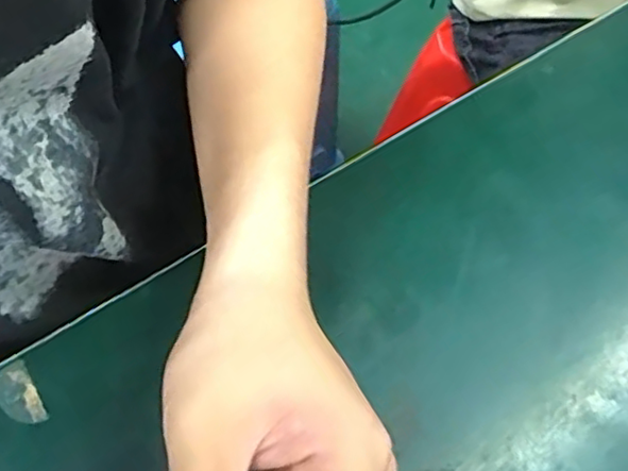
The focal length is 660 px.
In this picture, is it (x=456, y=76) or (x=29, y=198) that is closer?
(x=29, y=198)

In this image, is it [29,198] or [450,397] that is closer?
[29,198]

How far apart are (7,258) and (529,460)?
0.255m

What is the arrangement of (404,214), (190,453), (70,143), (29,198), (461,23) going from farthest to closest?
(461,23) → (404,214) → (70,143) → (29,198) → (190,453)

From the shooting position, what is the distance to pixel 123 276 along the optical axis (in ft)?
1.241

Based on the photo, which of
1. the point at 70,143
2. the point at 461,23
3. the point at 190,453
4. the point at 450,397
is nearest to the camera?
the point at 190,453

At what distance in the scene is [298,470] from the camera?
21.0cm

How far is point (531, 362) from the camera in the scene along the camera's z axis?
334 millimetres

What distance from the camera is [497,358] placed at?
1.091ft

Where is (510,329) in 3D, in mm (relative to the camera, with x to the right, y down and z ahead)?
(97, 45, 340)

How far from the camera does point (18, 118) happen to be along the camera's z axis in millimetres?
266

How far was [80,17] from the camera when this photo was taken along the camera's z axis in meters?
0.245

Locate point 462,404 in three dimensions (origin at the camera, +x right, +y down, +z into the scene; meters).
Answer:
(0.068, 0.077, 0.320)

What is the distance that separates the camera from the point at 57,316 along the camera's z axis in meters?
0.344

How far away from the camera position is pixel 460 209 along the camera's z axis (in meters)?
0.366

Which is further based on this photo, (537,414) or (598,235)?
(598,235)

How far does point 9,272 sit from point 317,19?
0.675 ft

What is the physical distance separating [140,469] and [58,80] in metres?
0.169

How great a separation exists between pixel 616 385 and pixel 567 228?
0.084 meters

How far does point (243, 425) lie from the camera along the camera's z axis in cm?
21.1

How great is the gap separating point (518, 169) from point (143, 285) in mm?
215

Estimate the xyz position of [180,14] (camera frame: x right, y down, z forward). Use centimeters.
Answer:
(-7.4, -12.2, 35.0)

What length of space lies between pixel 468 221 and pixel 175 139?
186mm
